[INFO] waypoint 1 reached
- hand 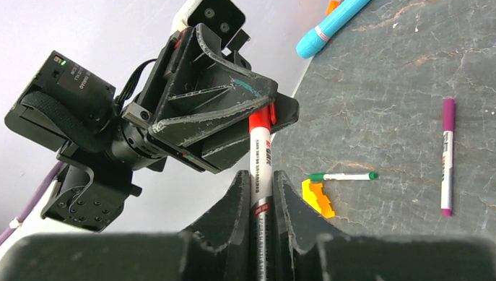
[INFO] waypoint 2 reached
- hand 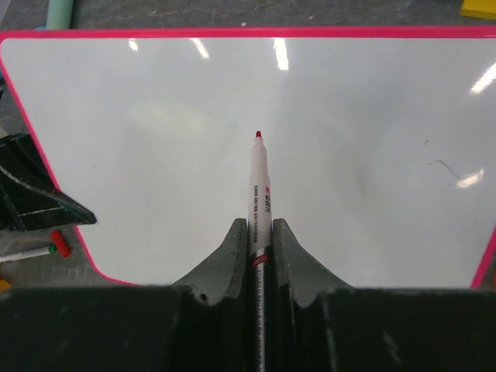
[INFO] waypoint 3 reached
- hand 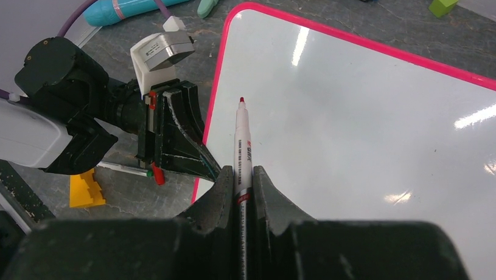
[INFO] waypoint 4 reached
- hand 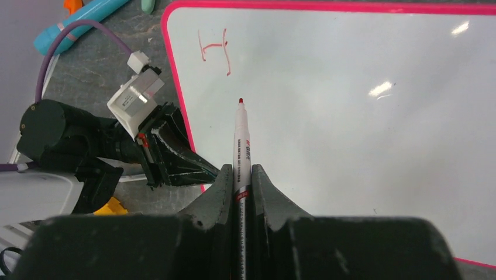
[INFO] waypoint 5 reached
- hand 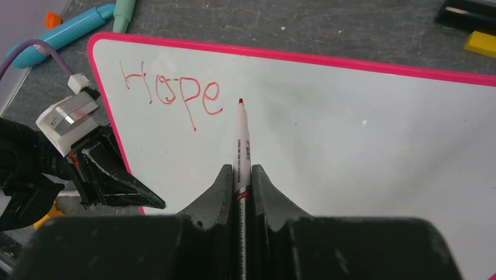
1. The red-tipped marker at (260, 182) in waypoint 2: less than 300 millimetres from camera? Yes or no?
yes
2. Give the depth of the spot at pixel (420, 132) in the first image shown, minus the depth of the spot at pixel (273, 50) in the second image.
184 millimetres
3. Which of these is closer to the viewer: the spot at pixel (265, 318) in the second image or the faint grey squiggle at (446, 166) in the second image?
the spot at pixel (265, 318) in the second image
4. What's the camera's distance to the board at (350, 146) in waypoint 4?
259 millimetres
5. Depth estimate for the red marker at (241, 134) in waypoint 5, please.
149 millimetres
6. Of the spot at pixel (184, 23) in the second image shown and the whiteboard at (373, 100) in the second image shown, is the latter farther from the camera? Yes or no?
no
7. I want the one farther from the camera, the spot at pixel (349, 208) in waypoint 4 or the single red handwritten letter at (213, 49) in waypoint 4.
the spot at pixel (349, 208) in waypoint 4
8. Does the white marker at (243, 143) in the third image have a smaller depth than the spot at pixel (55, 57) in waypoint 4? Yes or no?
yes
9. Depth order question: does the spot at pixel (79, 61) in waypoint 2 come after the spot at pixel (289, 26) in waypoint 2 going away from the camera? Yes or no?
no
